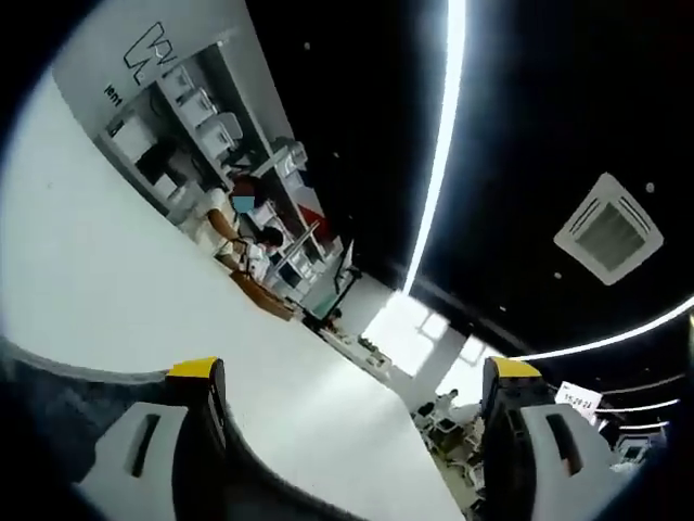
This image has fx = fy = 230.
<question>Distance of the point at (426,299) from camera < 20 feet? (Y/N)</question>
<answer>Y</answer>
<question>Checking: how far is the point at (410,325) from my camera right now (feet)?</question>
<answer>16.6</answer>
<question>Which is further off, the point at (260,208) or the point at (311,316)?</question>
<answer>point at (260,208)</answer>
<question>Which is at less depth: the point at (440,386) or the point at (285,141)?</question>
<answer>point at (285,141)</answer>
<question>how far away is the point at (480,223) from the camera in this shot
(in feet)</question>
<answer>8.1</answer>
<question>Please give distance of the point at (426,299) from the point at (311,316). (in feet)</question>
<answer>12.8</answer>
